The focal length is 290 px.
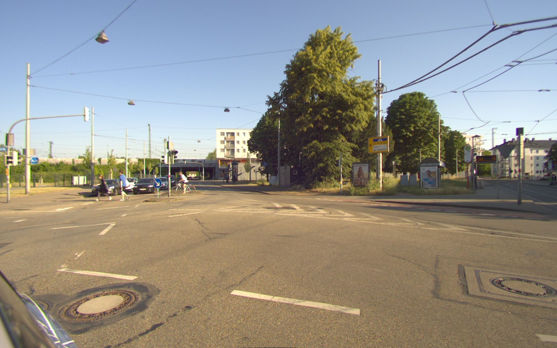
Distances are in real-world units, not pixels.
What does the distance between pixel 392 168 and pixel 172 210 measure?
3748 centimetres

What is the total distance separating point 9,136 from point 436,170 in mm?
31787

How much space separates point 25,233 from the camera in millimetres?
7363

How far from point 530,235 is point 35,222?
14.3m

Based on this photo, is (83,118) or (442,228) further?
(83,118)

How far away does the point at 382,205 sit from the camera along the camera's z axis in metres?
16.7

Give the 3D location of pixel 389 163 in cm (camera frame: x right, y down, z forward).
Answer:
(1681, -135, 4234)

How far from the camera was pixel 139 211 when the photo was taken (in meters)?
12.0

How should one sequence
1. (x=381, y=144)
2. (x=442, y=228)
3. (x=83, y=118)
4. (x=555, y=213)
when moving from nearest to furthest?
(x=442, y=228)
(x=555, y=213)
(x=83, y=118)
(x=381, y=144)

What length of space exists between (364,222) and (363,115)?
1999cm

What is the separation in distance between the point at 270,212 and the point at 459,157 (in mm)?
83594

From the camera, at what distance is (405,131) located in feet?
129

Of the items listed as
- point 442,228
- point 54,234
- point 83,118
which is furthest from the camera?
point 83,118

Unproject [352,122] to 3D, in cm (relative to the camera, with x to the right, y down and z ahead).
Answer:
(732, -463, 2707)

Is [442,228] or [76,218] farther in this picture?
[76,218]

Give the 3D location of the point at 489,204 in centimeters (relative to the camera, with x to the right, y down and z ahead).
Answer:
(1093, 156, 1471)

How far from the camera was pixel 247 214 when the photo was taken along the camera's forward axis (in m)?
10.5

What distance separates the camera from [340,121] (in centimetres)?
2656

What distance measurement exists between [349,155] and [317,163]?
337cm

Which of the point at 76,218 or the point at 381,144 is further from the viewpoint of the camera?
the point at 381,144

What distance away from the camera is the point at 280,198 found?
22420 millimetres

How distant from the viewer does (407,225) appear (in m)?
8.66

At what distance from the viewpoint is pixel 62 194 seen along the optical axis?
2576cm
